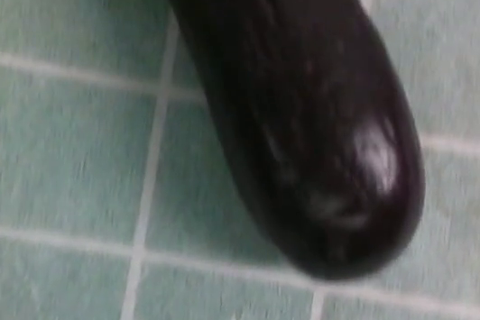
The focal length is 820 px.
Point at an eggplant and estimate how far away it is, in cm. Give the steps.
Pixel: (312, 117)
Edge pixels: (197, 74), (363, 10)
Span in the image = sqrt((363 - 197)^2 + (74 - 10)^2) = 178 px
Real span: about 3.9 cm
Depth = focal length * real span / span in the image = 820 * 3.9 / 178 = 18.0 cm
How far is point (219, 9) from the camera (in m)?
0.174
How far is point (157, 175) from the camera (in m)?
0.203
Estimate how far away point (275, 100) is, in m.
0.173
